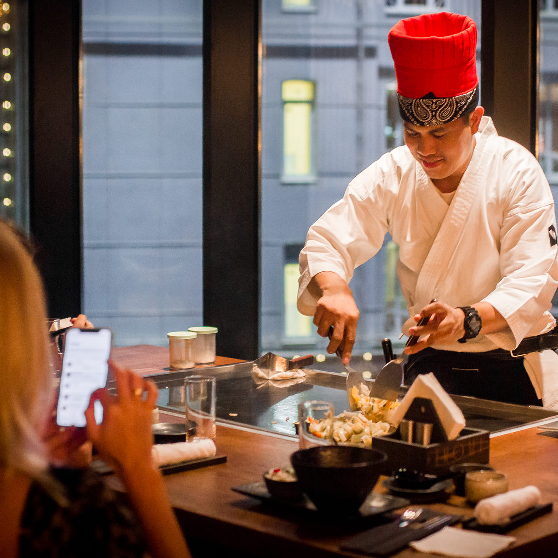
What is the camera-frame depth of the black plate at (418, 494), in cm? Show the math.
Edges: (383, 486), (455, 488)
Actual span parallel to the image plane ≈ 11.4 cm
Span in the image = √((455 − 383)² + (488 − 486)²) = 72 px
Focal length ≈ 750 px
Depth = focal length × actual span ÷ span in the image = 750 × 11.4 ÷ 72 = 118.8 cm
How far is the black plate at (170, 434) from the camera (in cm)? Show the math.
Edges: (152, 433), (185, 431)
Actual span parallel to the image plane ≈ 7.1 cm
Span in the image = √((185 − 152)² + (433 − 431)²) = 33 px
Depth = focal length × actual span ÷ span in the image = 750 × 7.1 ÷ 33 = 161.4 cm
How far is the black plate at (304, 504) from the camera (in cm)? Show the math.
Edges: (232, 489), (408, 505)
Actual span parallel to the image plane ≈ 26.9 cm
Span in the image = √((408 − 232)² + (505 − 489)²) = 177 px
Depth = focal length × actual span ÷ span in the image = 750 × 26.9 ÷ 177 = 114.0 cm
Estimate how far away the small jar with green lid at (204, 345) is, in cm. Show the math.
Edges: (202, 326), (202, 364)
Actual span parallel to the image plane ≈ 12.8 cm
Span in the image = 364 − 326 = 38 px
Depth = focal length × actual span ÷ span in the image = 750 × 12.8 ÷ 38 = 252.6 cm
